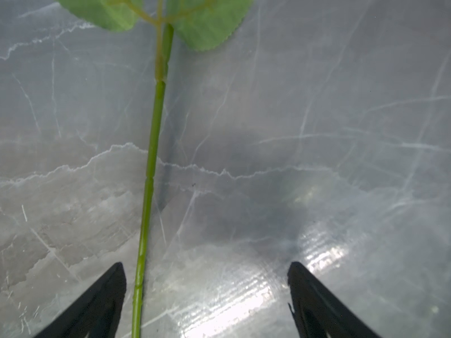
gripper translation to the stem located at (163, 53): Left: 2.4 centimeters / up: 9.1 centimeters / forward: 6.6 centimeters
